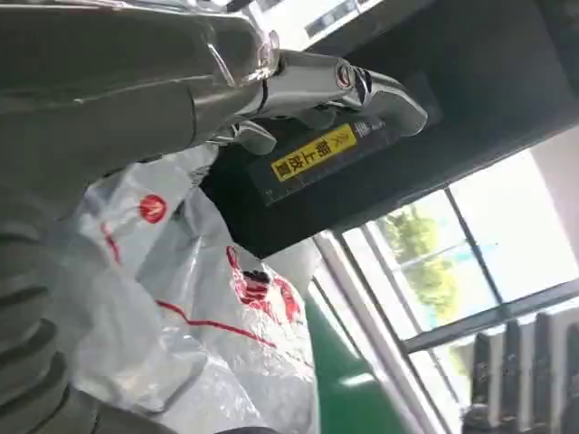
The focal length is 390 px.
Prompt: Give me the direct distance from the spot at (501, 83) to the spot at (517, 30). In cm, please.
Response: Estimated: 4.5 centimeters.

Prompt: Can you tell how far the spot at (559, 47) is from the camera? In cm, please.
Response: Close to 30.7 centimeters.

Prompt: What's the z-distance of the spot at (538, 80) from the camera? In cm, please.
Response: I'd say 31.8 centimeters.

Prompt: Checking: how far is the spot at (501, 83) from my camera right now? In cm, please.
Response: Maybe 32.7 centimeters.

